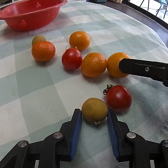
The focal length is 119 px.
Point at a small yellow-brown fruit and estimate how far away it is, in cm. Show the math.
Location: (94, 110)
Edge pixels: (81, 107), (107, 114)
Span in the image = sqrt((107 - 81)^2 + (114 - 107)^2) = 27 px
Physical span ≈ 2.7 cm
Depth = focal length * physical span / span in the image = 119 * 2.7 / 27 = 11.9 cm
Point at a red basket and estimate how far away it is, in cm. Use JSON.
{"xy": [32, 12], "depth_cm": 18.3}
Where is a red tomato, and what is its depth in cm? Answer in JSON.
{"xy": [118, 97], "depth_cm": 13.1}
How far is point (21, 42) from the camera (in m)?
0.210
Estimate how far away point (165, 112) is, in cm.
15.0
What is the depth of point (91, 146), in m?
0.112
